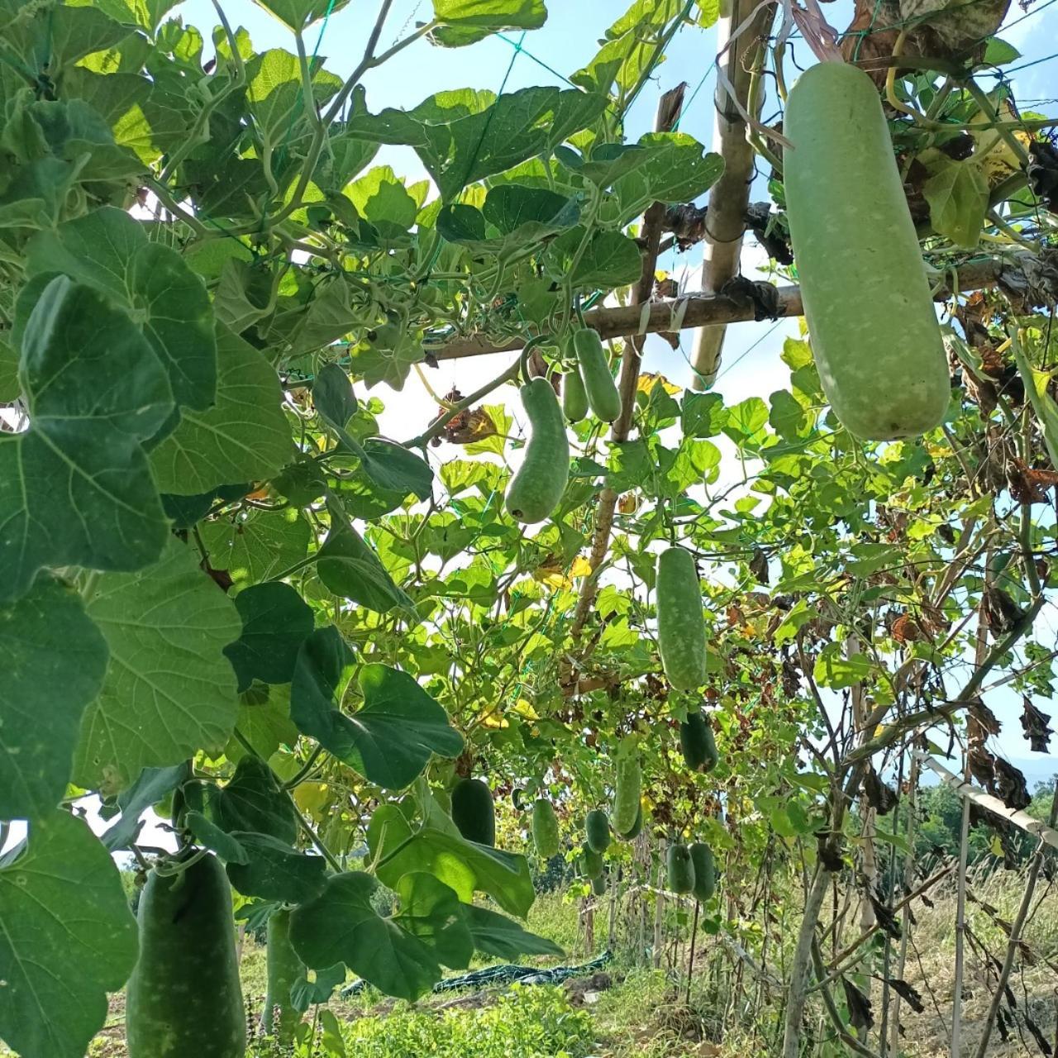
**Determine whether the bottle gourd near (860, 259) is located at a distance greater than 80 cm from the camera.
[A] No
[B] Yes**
B

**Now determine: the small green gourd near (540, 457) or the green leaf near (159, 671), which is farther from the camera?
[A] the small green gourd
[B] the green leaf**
A

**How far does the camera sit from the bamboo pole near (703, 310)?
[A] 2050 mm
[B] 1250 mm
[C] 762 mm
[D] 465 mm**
A

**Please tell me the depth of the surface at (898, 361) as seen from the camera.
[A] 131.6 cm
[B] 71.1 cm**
A

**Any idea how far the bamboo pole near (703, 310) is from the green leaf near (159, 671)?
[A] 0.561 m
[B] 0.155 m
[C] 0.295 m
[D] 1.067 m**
D

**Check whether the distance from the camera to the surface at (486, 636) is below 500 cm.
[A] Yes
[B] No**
A

